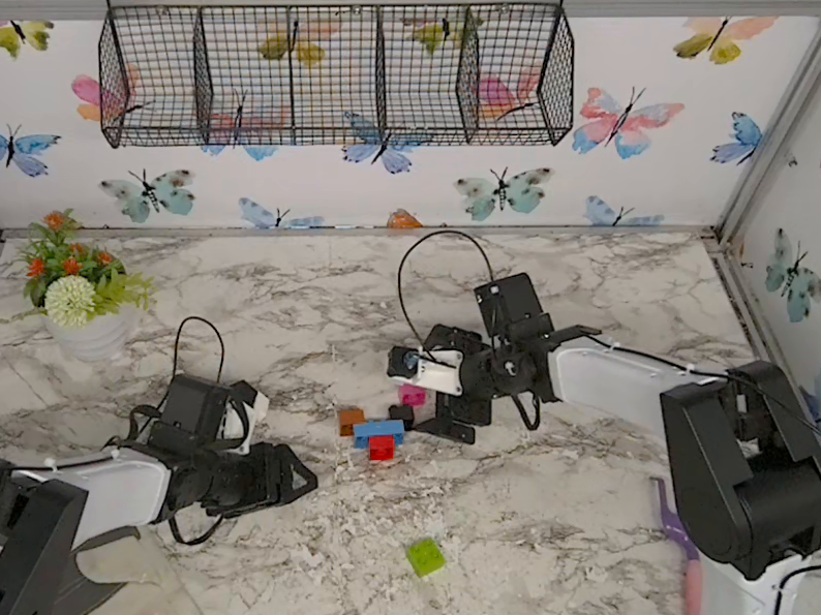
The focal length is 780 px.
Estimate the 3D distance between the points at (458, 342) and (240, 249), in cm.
43.7
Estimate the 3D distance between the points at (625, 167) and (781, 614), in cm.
74.3
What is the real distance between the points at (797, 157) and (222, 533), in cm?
94.2
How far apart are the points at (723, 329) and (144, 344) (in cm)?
83.2
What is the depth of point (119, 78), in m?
1.020
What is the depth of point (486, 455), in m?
0.988
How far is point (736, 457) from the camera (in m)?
0.547
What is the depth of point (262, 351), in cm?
109.6
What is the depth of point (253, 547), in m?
0.911
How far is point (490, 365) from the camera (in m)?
0.867
